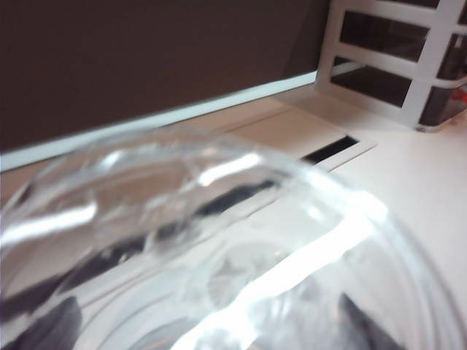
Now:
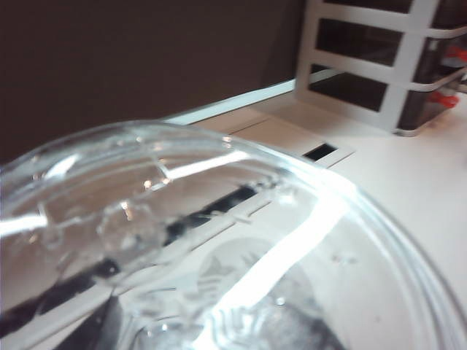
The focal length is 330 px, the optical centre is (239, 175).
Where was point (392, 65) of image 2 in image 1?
[416, 60]
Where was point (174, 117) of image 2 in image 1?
[199, 106]
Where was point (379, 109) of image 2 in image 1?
[401, 104]
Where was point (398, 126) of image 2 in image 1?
[420, 122]
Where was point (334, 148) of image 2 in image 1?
[355, 141]
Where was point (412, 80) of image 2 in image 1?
[436, 76]
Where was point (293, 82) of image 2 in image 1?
[316, 73]
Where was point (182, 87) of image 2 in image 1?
[209, 76]
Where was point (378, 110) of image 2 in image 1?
[400, 105]
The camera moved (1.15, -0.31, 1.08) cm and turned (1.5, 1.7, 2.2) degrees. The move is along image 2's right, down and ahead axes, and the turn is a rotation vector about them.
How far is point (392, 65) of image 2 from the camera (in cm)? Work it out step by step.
Same point in image 1: (416, 60)
Lens distortion: small
With the camera's turn undone = (416, 60) rotated by (-1.5, -1.7, -2.2) degrees = (398, 65)
Disparity in x = 398 - 392 = 6 px, too small to triangulate
Depth ≈ 33.5 cm
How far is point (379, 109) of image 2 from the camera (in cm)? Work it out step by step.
Same point in image 1: (401, 104)
Lens distortion: small
With the camera's turn undone = (401, 104) rotated by (-1.5, -1.7, -2.2) degrees = (386, 108)
Disparity in x = 386 - 379 = 7 px, too small to triangulate
Depth ≈ 36.1 cm
